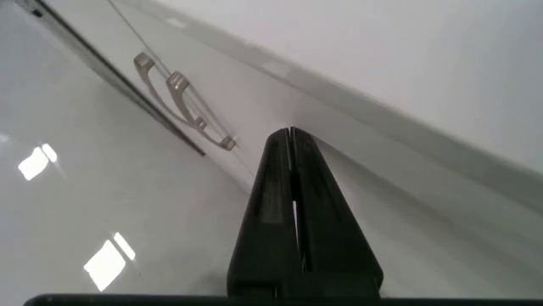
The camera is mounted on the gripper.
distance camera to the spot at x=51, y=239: 107 cm
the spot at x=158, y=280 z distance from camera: 94 cm
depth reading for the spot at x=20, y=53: 157 cm
